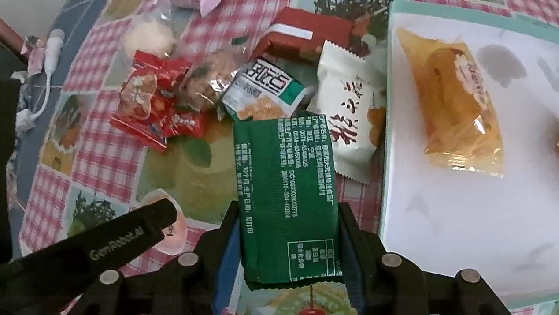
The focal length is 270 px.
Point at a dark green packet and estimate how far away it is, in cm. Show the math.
Location: (286, 201)
Opposite edges: (239, 206), (336, 199)
Apparent size = √((336 - 239)² + (206 - 199)²) = 97 px
Actual size ≈ 3.8 cm
Depth = focal length × actual size / apparent size = 270 × 3.8 / 97 = 10.6 cm
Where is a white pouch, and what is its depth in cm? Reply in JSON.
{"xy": [352, 99], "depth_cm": 17.2}
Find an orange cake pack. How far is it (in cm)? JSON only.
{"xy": [453, 95], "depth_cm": 13.8}
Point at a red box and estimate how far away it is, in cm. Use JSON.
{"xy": [308, 31], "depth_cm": 19.5}
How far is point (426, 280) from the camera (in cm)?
6.4
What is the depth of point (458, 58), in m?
0.14
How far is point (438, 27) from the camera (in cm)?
19.3
